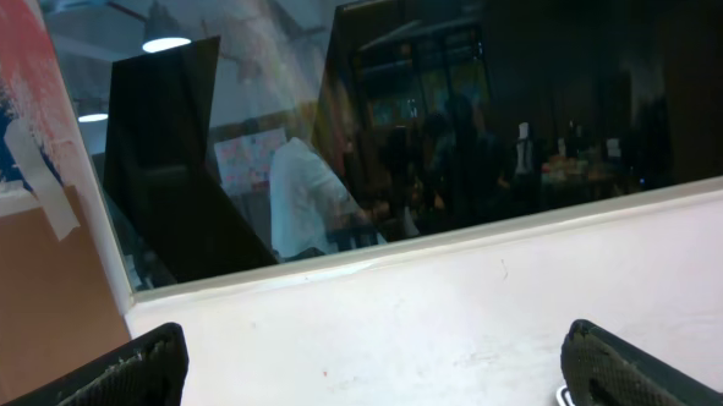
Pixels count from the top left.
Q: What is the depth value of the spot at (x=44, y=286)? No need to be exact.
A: Measured from the camera, the spot at (x=44, y=286) is 24 inches away.
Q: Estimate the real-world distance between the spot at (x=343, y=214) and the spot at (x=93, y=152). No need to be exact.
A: The Euclidean distance from the spot at (x=343, y=214) to the spot at (x=93, y=152) measures 19 inches.
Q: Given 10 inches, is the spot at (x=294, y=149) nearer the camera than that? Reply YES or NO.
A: NO
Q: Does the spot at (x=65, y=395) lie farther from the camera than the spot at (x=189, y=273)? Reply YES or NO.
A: NO
